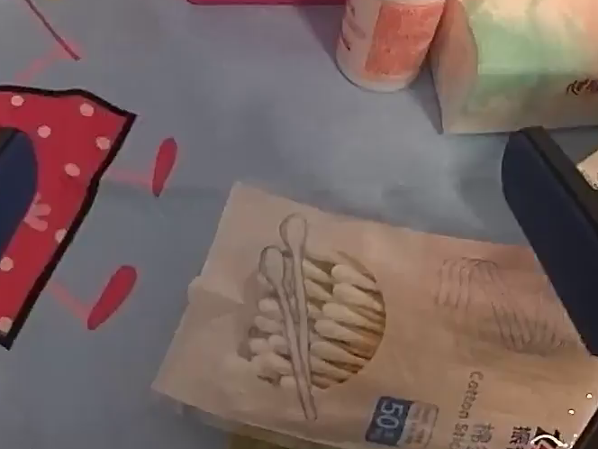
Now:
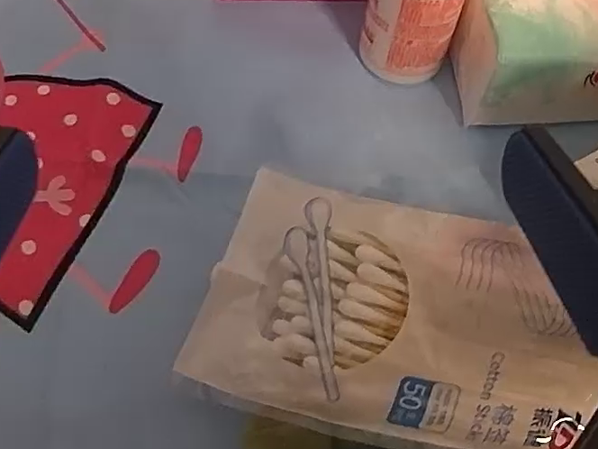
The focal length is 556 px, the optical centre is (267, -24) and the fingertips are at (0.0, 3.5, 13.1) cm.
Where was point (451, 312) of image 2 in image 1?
[429, 332]
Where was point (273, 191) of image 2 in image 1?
[248, 208]
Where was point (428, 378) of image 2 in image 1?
[405, 397]
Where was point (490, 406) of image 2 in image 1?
[468, 424]
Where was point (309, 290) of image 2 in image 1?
[285, 309]
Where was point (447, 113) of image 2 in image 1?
[426, 122]
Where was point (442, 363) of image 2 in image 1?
[420, 383]
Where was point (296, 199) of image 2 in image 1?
[272, 217]
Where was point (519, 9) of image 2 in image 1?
[499, 17]
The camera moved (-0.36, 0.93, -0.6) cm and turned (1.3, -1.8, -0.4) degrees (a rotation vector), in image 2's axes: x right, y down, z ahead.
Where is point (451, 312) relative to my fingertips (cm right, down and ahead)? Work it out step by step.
Same point in image 1: (429, 332)
Lens distortion: too large to triangulate
Depth by eye ≈ 14.2 cm
Right of the camera ≈ 5.7 cm
Down from the camera ≈ 10.4 cm
From the fingertips = (right, down, depth) − fingertips = (5.7, 10.4, 14.2) − (0.0, 3.5, 13.1) = (5.7, 6.9, 1.1) cm
Between the fingers? no
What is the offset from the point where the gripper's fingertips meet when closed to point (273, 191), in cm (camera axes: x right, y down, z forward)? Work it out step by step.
Same point in image 1: (248, 208)
Lens distortion: too large to triangulate
Depth by eye ≈ 18.7 cm
Right of the camera ≈ 0.2 cm
Down from the camera ≈ 7.6 cm
From the fingertips = (right, down, depth) − fingertips = (0.2, 7.6, 18.7) − (0.0, 3.5, 13.1) = (0.2, 4.1, 5.6) cm
Between the fingers? no
